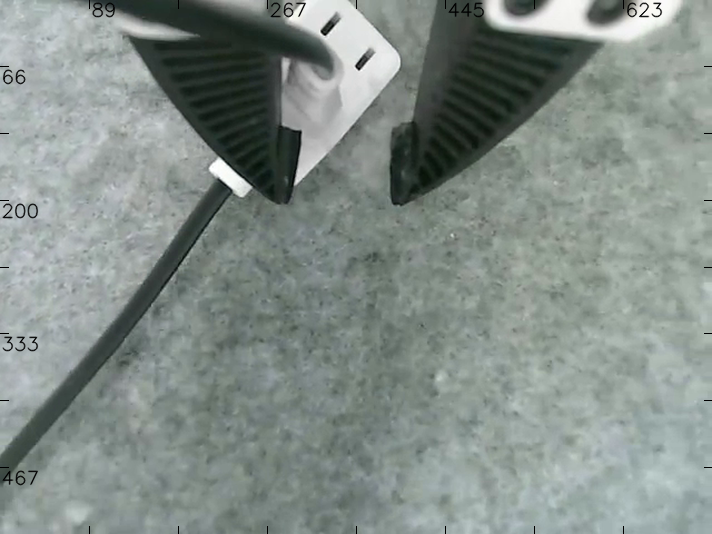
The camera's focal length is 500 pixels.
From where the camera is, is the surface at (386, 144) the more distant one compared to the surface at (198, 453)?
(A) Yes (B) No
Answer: A
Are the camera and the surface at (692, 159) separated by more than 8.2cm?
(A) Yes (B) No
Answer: A
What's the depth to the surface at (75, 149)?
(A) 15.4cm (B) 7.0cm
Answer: A
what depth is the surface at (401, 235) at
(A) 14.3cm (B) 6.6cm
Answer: A
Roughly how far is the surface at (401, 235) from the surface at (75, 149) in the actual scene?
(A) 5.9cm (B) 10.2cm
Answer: B
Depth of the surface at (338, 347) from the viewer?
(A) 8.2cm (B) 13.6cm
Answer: B
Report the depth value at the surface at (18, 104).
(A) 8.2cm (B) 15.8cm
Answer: B
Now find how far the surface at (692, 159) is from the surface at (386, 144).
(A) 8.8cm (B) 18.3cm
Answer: A
